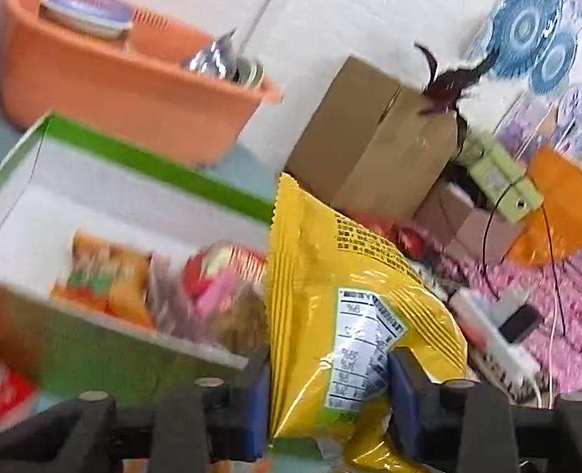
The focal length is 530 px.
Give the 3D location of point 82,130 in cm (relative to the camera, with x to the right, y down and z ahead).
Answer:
(-16.6, -8.3, 39.1)

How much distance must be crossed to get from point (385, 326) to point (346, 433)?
0.104 feet

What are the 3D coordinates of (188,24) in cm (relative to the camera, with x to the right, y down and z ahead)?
(-15.4, -31.0, 72.4)

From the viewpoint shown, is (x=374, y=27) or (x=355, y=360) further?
(x=374, y=27)

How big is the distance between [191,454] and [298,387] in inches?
2.36

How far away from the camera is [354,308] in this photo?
14.1cm

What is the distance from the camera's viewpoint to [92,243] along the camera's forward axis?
0.34 m

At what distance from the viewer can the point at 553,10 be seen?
1.13m

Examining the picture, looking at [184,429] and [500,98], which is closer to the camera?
[184,429]

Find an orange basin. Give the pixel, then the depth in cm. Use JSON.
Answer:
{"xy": [122, 70], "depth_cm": 45.0}

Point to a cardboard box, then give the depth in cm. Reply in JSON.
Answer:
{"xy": [378, 134], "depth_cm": 86.9}

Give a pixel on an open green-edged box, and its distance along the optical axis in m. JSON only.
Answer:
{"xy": [37, 205], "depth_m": 0.389}

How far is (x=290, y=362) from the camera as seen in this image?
134 mm

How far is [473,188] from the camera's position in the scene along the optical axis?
1.06m

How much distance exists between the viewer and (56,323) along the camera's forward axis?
233 mm

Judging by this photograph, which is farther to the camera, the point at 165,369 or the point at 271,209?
the point at 271,209

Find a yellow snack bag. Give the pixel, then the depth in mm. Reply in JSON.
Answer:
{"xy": [349, 312], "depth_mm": 140}

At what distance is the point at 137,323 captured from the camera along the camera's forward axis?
0.30 metres

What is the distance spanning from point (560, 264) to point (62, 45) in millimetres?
1563

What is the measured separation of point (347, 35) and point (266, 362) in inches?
33.75

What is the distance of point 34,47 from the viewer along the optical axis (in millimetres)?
418
